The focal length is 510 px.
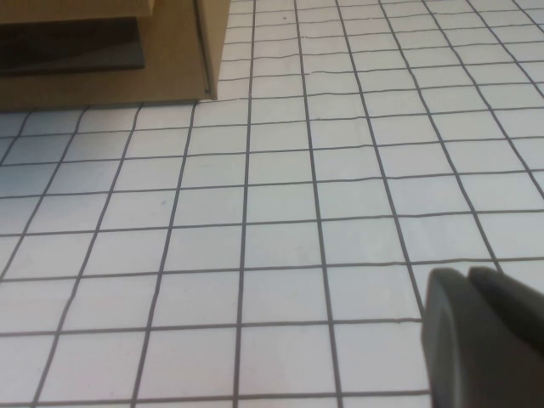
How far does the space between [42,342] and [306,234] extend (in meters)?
0.158

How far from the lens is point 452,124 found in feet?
1.321

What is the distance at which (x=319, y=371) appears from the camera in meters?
0.248

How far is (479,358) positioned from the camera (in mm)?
66

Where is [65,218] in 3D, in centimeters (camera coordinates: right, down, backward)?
(-13.0, 0.6, -33.7)

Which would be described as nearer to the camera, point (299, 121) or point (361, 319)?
point (361, 319)

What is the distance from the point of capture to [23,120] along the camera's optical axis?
432 millimetres

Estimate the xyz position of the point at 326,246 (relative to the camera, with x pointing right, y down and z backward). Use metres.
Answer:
(0.037, 0.022, -0.310)

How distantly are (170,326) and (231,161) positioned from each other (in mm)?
147

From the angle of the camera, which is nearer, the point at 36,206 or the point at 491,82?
the point at 36,206

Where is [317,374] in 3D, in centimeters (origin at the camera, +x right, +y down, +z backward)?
(2.5, 7.9, -24.7)

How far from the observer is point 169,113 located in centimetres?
43.2

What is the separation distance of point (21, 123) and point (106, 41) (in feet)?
0.338

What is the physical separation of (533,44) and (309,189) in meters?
0.307

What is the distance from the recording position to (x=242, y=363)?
0.828 feet

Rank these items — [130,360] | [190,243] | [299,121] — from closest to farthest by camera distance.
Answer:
[130,360], [190,243], [299,121]

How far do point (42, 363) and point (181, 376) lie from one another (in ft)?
0.233

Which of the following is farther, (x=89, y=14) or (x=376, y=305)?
(x=89, y=14)

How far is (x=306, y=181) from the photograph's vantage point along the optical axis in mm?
357

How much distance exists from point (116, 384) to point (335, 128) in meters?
0.251

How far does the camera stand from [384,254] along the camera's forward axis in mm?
303

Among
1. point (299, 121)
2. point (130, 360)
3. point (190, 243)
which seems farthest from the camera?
point (299, 121)

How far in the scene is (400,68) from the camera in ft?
1.559
